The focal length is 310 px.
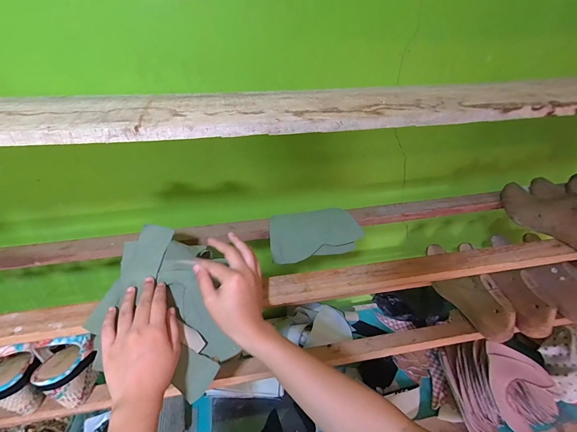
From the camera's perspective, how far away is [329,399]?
0.353m

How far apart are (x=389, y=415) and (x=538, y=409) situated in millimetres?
677

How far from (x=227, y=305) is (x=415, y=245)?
2.298 feet

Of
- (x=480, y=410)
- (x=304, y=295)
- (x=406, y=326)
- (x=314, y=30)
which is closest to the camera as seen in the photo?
(x=304, y=295)

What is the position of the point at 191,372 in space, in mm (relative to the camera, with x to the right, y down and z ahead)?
(-128, 205, 410)

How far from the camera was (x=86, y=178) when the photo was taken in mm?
657

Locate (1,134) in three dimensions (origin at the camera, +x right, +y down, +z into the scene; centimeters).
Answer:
(-26.9, -7.7, 29.0)

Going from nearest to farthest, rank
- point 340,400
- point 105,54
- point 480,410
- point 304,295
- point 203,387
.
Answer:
point 340,400
point 203,387
point 304,295
point 105,54
point 480,410

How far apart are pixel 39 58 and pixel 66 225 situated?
0.333 meters

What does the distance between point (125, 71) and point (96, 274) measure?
1.653 ft

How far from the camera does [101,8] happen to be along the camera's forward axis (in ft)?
1.675

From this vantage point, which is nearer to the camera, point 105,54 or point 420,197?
point 105,54

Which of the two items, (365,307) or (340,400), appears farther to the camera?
(365,307)

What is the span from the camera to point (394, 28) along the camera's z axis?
625mm

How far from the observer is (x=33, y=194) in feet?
2.096

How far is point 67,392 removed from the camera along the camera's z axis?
49.2 cm

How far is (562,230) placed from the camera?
559mm

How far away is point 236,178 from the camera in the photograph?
722mm

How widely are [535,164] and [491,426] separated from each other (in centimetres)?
67.0

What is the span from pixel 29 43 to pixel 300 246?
0.574m

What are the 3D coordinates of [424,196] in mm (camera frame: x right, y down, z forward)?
(369, -53, 858)

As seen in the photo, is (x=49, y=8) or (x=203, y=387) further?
(x=49, y=8)

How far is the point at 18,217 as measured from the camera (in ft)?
2.146
